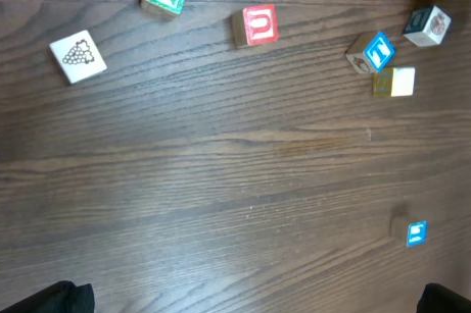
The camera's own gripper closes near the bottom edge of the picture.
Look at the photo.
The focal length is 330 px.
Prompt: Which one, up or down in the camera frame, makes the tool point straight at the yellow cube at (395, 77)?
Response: up

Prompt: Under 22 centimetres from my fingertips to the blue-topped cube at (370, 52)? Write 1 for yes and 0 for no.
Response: 0

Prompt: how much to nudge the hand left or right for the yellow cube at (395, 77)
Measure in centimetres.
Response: right 16.8

